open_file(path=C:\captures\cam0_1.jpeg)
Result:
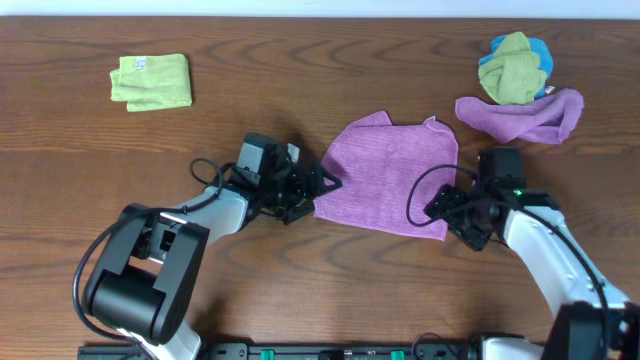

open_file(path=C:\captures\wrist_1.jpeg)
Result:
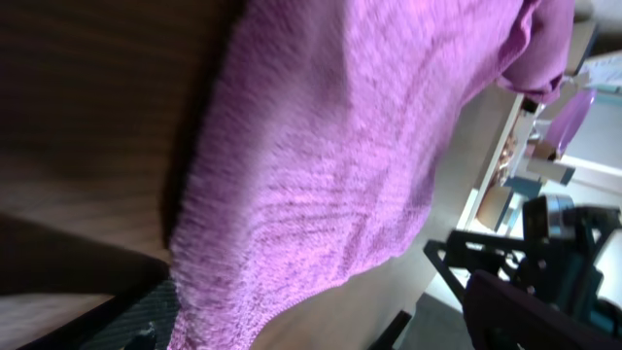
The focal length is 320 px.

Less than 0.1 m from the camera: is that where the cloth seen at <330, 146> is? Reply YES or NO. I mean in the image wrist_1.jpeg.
NO
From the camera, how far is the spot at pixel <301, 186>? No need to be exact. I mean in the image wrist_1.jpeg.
0.13 m
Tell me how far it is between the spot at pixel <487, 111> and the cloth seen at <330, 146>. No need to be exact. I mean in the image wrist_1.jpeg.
0.49 m
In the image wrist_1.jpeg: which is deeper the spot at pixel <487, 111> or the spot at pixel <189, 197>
the spot at pixel <487, 111>
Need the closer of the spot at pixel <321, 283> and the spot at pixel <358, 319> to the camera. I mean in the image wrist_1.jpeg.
the spot at pixel <321, 283>
